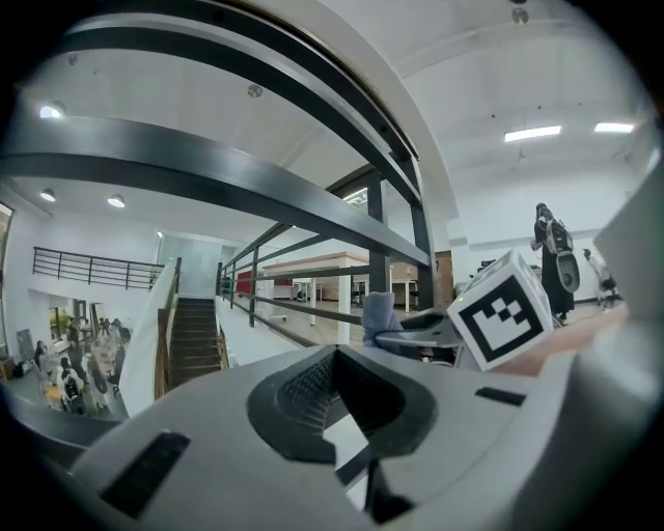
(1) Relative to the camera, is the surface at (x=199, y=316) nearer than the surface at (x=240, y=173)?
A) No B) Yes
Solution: A)
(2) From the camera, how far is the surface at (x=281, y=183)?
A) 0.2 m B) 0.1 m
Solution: A)
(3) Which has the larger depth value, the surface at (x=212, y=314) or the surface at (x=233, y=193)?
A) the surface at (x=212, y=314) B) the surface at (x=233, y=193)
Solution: A)
